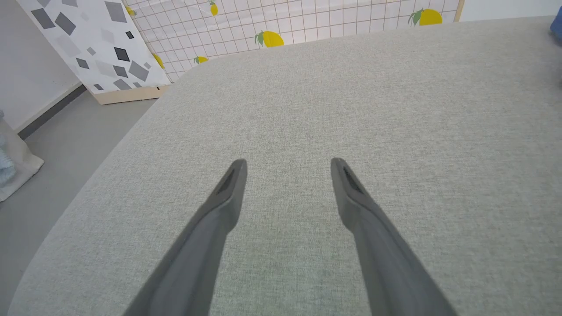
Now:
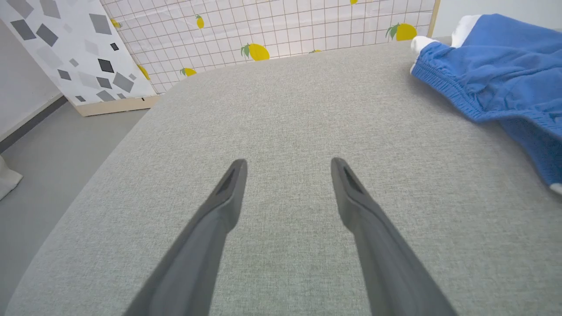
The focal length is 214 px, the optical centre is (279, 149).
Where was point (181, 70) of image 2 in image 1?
[195, 59]
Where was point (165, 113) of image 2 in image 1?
[174, 101]
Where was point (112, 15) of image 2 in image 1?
[127, 3]
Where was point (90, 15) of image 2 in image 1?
[106, 3]
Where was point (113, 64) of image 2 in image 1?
[129, 52]
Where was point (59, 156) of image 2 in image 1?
[78, 143]
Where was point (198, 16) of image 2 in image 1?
[212, 2]
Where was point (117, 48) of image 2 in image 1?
[132, 36]
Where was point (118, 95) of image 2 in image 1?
[134, 83]
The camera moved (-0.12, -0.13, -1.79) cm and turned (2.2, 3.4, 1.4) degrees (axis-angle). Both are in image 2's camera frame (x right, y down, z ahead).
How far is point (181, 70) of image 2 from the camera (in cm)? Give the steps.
Same point in image 1: (195, 59)
Lens distortion: small
With the camera's turn undone = (195, 59) rotated by (-2.2, -3.4, -1.4) degrees = (179, 69)
Shift in x = 179 - 181 = -2 px, too small to triangulate
Depth ≈ 98.9 cm
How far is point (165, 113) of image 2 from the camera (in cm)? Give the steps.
Same point in image 1: (174, 101)
Lens distortion: small
With the camera's turn undone = (174, 101) rotated by (-2.2, -3.4, -1.4) degrees = (158, 111)
Shift in x = 158 - 165 = -7 px, too small to triangulate
Depth ≈ 34.7 cm
